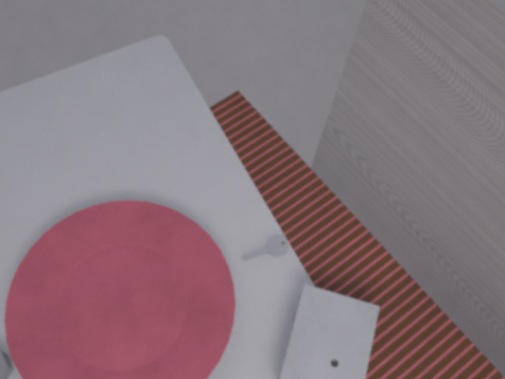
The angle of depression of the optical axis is 61 deg.
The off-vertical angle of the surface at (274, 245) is 90 deg.
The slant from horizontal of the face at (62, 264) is 18 deg.
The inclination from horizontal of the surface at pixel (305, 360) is 0 deg.
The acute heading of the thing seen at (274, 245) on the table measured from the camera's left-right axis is 22 deg.
